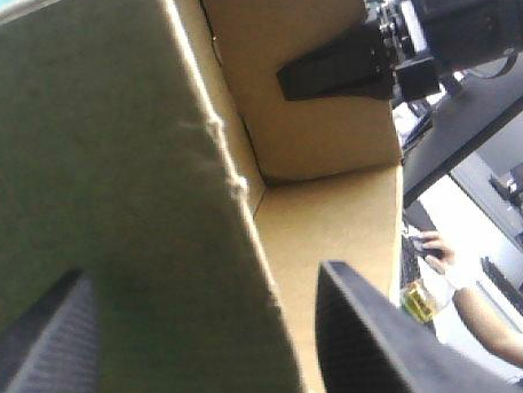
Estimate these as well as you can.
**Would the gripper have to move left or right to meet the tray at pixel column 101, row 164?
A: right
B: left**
B: left

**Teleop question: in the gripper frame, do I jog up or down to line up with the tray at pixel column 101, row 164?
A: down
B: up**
B: up

